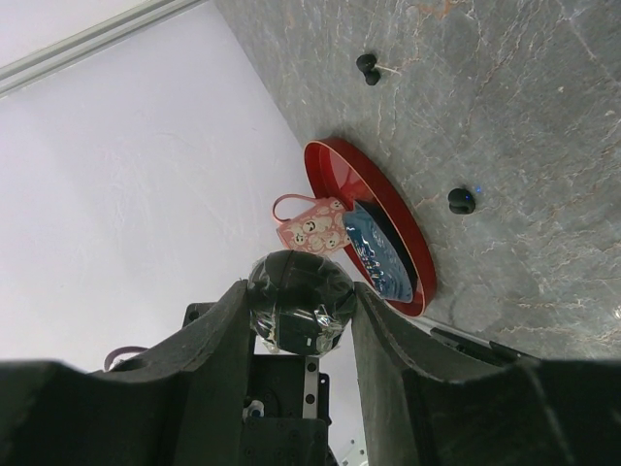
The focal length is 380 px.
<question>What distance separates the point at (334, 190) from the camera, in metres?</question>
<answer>0.660 metres</answer>
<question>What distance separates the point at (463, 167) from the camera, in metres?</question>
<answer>0.303 metres</answer>
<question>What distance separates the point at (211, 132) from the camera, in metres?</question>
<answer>0.752 metres</answer>
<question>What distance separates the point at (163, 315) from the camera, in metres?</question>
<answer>0.723 metres</answer>
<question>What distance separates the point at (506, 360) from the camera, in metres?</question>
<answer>0.405 metres</answer>
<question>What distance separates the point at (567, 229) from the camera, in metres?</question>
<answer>0.242 metres</answer>
